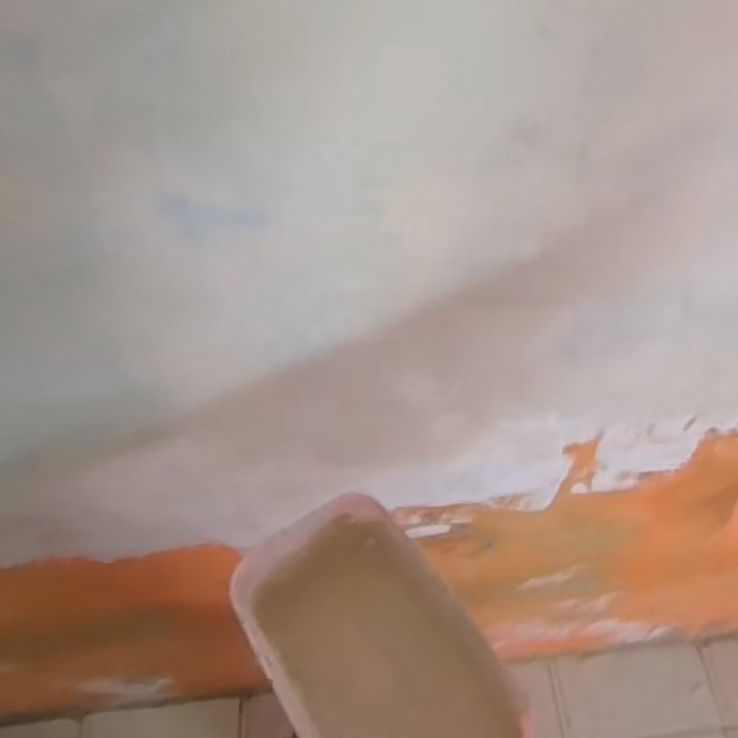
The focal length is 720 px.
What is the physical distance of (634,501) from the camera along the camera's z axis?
844 millimetres

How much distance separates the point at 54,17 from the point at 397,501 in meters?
0.546

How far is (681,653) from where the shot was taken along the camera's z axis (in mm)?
1339

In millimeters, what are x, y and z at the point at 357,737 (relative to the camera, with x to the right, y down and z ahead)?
(-5, 225, 437)

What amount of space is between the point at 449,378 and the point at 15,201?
13.05 inches

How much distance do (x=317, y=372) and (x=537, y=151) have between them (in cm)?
25.9

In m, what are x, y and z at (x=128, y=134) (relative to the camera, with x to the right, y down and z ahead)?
(-0.128, -0.127, 0.410)

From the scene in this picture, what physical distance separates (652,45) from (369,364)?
31.3 centimetres

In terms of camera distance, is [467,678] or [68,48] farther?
[467,678]

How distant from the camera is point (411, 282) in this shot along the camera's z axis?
0.510 metres

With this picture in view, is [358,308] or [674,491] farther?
[674,491]

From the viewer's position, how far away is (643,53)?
0.370 metres

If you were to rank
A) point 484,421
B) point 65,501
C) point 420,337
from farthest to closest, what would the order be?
1. point 65,501
2. point 484,421
3. point 420,337

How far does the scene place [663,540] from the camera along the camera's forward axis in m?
0.973

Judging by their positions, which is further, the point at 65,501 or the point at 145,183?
the point at 65,501

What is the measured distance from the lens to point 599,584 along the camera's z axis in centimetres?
109.7

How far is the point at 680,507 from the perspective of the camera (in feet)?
2.878

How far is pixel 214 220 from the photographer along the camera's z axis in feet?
1.517

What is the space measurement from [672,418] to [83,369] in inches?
21.16

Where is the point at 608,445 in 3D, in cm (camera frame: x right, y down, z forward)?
(25.2, 8.0, 72.2)

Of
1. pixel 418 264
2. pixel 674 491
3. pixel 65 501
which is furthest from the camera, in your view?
pixel 674 491

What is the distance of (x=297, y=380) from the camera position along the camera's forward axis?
60.0cm

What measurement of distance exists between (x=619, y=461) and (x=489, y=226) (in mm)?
391
